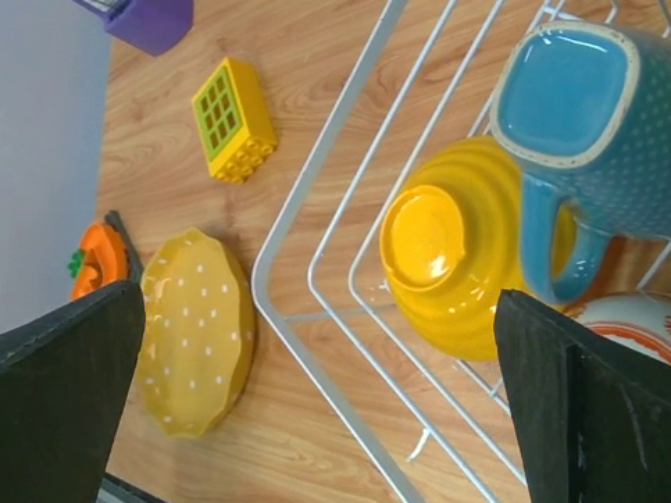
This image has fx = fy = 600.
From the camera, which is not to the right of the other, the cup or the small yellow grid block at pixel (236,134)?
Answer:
The small yellow grid block
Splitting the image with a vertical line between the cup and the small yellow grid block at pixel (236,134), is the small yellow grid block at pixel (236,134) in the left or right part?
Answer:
Left
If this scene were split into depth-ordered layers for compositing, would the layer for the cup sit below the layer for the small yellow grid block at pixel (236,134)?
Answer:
No
